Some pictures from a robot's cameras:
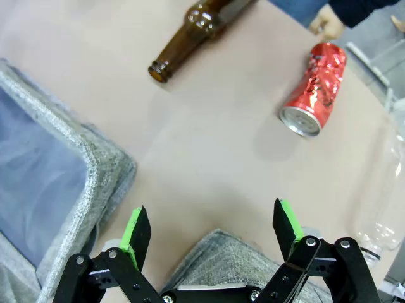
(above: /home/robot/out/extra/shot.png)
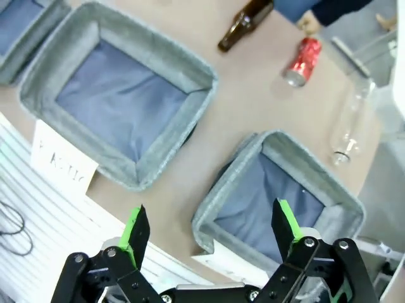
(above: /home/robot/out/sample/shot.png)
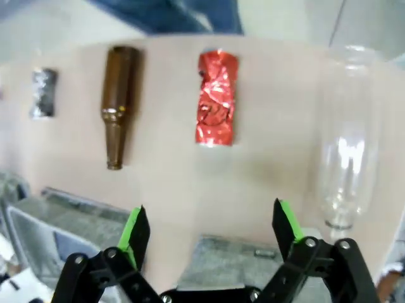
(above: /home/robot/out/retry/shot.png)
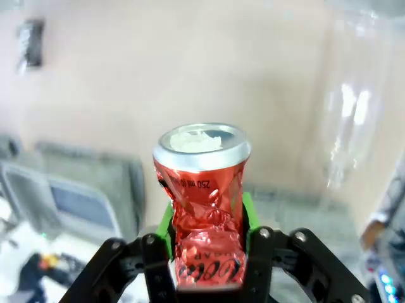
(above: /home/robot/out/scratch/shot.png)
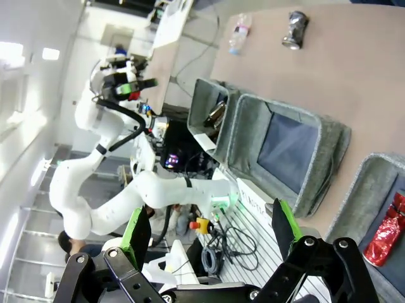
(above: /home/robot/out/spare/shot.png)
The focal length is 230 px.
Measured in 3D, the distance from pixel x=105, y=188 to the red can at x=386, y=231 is 522.9 cm.
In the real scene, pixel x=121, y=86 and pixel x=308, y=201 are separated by 57.7 cm, point to point.
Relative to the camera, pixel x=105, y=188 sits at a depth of 483.2 cm.
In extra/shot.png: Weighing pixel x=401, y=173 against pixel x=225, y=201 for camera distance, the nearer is pixel x=225, y=201.
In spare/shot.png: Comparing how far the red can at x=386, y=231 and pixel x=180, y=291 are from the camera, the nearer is pixel x=180, y=291.
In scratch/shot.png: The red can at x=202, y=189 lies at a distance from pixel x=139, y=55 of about 28.2 cm.
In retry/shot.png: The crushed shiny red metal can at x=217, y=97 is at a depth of 27.7 cm.
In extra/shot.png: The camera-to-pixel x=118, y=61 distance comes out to 24.9 cm.
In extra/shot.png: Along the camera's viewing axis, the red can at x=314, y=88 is 23.2 cm out.
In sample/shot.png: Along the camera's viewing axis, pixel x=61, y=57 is 33.8 cm out.
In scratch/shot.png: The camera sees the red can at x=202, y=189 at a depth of 10.3 cm.
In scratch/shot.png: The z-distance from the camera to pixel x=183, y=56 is 30.0 cm.
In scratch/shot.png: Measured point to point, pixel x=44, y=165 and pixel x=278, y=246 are 40.0 cm apart.
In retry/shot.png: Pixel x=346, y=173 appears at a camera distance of 28.3 cm.
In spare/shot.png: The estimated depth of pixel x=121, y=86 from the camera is 62.2 cm.
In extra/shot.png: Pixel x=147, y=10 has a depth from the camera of 25.9 cm.
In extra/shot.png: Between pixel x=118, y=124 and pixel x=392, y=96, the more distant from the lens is pixel x=392, y=96.
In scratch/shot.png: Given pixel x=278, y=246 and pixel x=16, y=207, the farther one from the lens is pixel x=16, y=207.
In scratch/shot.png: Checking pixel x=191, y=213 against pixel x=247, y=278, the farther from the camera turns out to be pixel x=191, y=213.
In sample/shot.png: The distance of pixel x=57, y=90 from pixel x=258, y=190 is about 43.5 cm.
